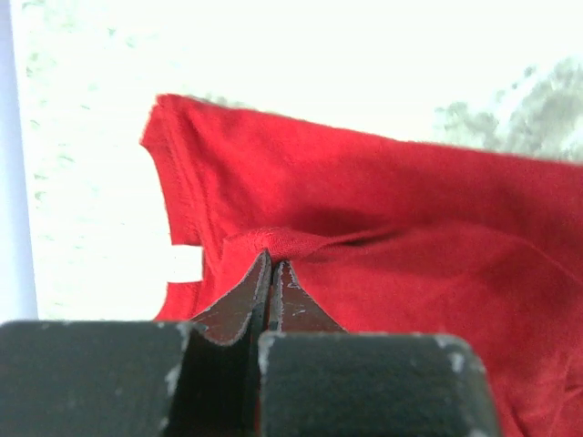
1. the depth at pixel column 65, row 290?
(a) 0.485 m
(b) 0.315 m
(b)
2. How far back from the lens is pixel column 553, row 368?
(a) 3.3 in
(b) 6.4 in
(b)
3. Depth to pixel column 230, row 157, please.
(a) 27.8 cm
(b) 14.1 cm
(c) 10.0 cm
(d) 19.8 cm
(d)
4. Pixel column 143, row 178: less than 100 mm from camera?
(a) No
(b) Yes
(a)
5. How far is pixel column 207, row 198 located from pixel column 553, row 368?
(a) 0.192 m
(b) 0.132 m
(a)
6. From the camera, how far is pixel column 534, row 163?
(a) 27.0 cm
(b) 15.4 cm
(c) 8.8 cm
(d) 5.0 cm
(b)
